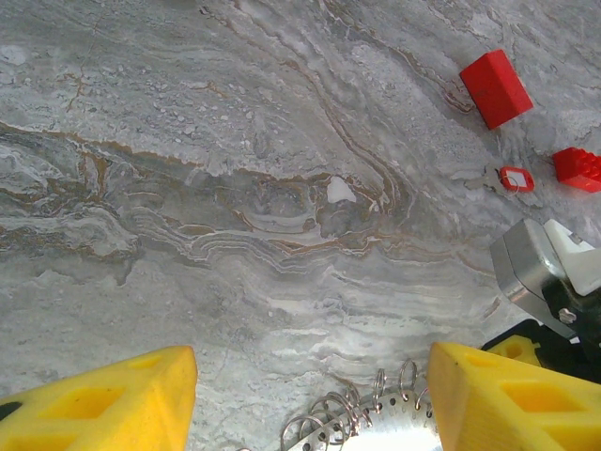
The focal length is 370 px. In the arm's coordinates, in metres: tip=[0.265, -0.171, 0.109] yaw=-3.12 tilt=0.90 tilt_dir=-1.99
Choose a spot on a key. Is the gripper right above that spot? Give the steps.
Key: pixel (491, 180)
Where the gripper would land: (213, 361)
Error right in the picture: about 0.224 m
Error up in the picture: about 0.143 m
Picture right, in the arm's axes = (cos(yaw), sin(yaw)) = (cos(-3.12), sin(-3.12)) = (-1.000, -0.022)
Picture up, in the arm's axes = (-sin(yaw), cos(yaw)) = (0.022, -1.000)
Move = error right * picture right + error up * picture up = 0.224 * (-1.000, -0.022) + 0.143 * (0.022, -1.000) = (-0.221, -0.148) m
Goal = tip + move = (0.265, -0.171) + (-0.221, -0.148) = (0.044, -0.319) m
Distance to move = sqrt((-0.221)^2 + (-0.148)^2) = 0.266 m
Lined up (within 0.02 m)? 0.266 >= 0.02, so no
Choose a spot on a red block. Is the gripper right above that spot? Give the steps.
Red block: pixel (491, 80)
Where the gripper would land: (213, 361)
Error right in the picture: about 0.213 m
Error up in the picture: about 0.226 m
Picture right, in the arm's axes = (cos(yaw), sin(yaw)) = (cos(-3.12), sin(-3.12)) = (-1.000, -0.022)
Picture up, in the arm's axes = (-sin(yaw), cos(yaw)) = (0.022, -1.000)
Move = error right * picture right + error up * picture up = 0.213 * (-1.000, -0.022) + 0.226 * (0.022, -1.000) = (-0.208, -0.231) m
Goal = tip + move = (0.265, -0.171) + (-0.208, -0.231) = (0.057, -0.402) m
Distance to move = sqrt((-0.208)^2 + (-0.231)^2) = 0.311 m
Lined up (within 0.02 m)? 0.311 >= 0.02, so no
